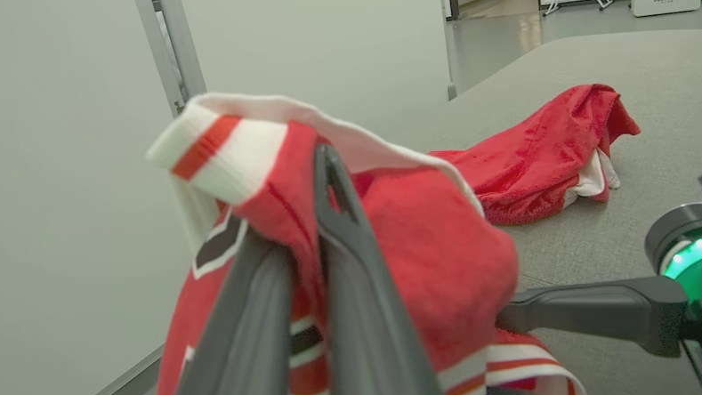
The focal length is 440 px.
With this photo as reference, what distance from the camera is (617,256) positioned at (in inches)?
17.68

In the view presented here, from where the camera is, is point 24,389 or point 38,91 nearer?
point 38,91

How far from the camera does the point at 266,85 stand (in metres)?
0.902

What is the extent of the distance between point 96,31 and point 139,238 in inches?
14.32

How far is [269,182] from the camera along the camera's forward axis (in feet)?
0.242

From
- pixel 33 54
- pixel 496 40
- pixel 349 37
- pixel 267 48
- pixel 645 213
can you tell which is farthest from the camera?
pixel 496 40

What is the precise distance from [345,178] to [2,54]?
691 millimetres

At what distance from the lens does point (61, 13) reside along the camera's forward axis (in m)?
0.583

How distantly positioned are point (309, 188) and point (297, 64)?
94.0 cm

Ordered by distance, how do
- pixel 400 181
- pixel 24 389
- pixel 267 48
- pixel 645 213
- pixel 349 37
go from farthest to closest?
pixel 349 37 > pixel 267 48 > pixel 24 389 > pixel 645 213 > pixel 400 181

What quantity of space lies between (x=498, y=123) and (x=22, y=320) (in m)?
0.808

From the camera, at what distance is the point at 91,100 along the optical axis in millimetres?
642

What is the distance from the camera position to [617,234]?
0.465 meters

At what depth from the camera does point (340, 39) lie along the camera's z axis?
1.059 m

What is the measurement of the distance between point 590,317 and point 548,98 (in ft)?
2.272

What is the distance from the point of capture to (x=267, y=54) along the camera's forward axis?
896mm

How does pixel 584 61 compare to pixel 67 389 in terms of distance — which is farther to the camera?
pixel 584 61

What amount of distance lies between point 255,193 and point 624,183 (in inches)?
21.79

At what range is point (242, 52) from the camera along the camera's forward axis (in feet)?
2.769

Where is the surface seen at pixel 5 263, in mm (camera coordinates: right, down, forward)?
(-506, 103, 595)

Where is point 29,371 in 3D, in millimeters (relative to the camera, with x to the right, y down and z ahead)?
(-497, 275, 651)

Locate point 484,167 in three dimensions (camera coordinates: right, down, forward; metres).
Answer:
(0.157, -0.037, 0.541)
